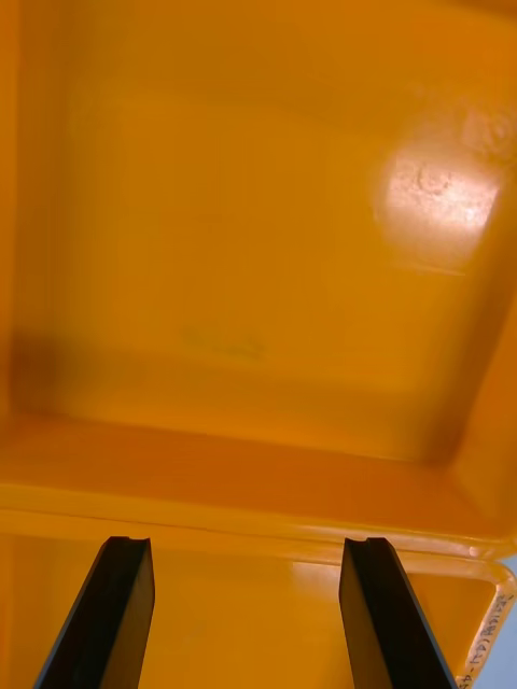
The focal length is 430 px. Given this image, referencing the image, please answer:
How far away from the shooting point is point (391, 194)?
244 millimetres

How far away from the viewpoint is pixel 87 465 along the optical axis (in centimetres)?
23.7

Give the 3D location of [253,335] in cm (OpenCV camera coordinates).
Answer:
(0.3, -0.5, 26.4)

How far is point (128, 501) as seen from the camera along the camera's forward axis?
22.1cm

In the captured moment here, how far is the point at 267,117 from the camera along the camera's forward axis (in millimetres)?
227

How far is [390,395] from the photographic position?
284 mm

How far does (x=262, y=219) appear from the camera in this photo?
24.2 centimetres

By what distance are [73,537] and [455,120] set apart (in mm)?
308

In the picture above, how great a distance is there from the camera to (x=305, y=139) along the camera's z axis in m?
0.231

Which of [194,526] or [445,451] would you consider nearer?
[194,526]

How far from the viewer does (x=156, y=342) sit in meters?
0.261

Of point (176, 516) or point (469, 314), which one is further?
point (469, 314)

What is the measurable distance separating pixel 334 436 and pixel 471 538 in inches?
3.86

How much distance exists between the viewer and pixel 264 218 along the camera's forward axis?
0.795 feet

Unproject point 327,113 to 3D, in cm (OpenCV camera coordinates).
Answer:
(4.2, -12.5, 22.8)

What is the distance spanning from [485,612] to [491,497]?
2.84 inches

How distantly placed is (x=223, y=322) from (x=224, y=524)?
0.115 metres

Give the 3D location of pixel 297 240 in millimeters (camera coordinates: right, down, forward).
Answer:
(28, -60, 248)

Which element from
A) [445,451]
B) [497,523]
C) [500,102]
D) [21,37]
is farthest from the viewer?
[445,451]

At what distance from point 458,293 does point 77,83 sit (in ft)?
0.810

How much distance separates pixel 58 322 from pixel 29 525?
0.113m

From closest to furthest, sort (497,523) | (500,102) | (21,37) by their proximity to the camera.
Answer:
1. (21,37)
2. (500,102)
3. (497,523)
